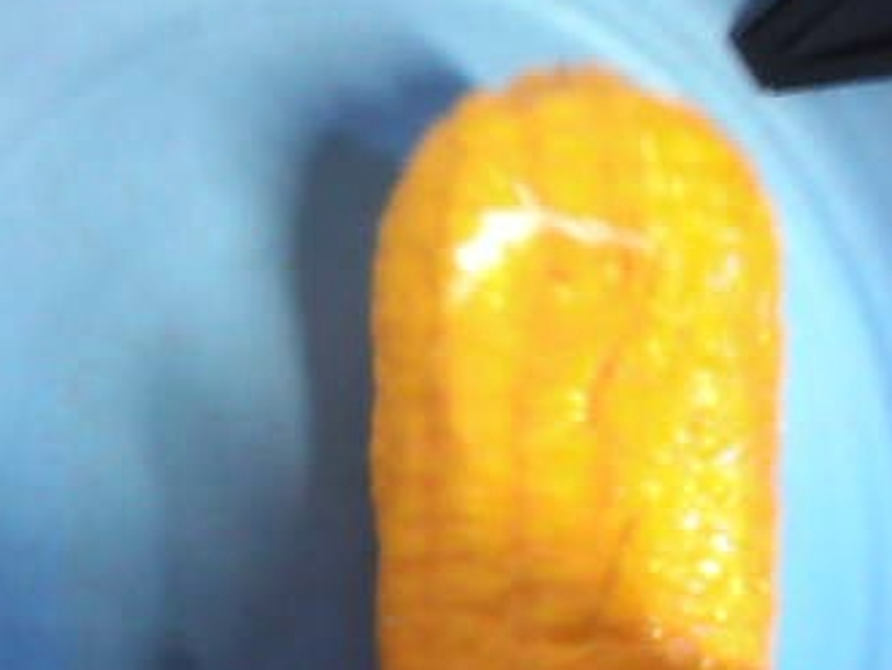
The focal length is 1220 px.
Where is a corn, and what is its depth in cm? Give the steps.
Location: (579, 606)
Edge pixels: (379, 579), (774, 579)
Size in the image = 774 - 379 = 395 px
Actual size ≈ 4.3 cm
Depth = focal length · actual size / size in the image = 1220 · 4.3 / 395 = 13.3 cm
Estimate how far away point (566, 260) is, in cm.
12.8
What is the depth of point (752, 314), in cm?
13.6
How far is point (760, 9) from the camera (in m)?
0.180
